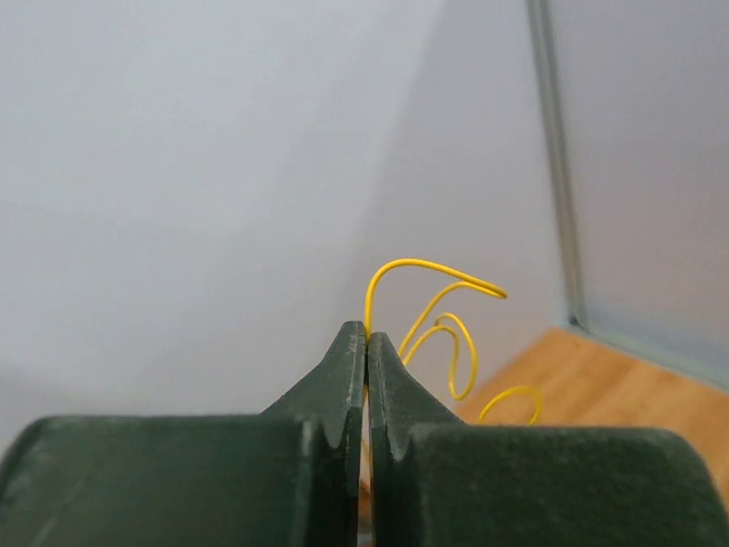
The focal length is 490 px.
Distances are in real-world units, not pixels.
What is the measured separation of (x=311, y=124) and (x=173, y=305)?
1.034ft

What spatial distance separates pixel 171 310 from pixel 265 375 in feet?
0.60

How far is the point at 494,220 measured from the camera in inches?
37.42

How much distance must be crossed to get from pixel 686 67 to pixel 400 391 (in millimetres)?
854

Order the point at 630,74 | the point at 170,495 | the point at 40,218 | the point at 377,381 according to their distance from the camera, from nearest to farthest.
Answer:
the point at 170,495 < the point at 377,381 < the point at 40,218 < the point at 630,74

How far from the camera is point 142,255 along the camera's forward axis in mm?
625

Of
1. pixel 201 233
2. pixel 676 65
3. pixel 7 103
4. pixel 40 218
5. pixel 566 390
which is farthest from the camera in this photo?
pixel 566 390

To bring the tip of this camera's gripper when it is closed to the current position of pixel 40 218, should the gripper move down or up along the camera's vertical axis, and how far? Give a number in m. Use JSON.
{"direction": "up", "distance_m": 0.082}

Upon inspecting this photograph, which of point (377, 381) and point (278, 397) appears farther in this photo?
point (278, 397)

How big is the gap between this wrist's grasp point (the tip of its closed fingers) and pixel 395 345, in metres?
0.75

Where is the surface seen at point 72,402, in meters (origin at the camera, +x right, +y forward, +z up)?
(-0.372, 0.623, -0.165)

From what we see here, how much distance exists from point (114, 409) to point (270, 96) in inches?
18.37

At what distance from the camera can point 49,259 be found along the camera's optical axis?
0.57 meters

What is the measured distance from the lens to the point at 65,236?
0.57m

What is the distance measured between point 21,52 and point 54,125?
7.4 centimetres

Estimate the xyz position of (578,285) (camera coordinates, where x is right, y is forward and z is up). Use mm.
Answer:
(485, 1109, -28)

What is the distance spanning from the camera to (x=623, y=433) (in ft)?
0.11

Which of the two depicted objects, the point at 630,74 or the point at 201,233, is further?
the point at 630,74

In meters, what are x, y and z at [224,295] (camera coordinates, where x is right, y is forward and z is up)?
(-0.197, 0.697, -0.032)

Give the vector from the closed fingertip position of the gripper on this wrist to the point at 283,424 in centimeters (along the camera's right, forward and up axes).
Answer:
(-0.7, -11.3, 0.9)

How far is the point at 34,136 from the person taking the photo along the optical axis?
0.53m

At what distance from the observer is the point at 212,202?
0.66m

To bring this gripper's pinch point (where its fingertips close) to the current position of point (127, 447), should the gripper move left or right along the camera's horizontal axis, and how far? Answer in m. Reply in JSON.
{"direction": "left", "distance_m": 0.017}

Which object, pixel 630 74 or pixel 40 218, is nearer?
pixel 40 218

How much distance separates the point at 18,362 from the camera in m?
0.58

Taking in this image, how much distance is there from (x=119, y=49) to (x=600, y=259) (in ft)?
3.07

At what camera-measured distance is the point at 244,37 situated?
0.62m
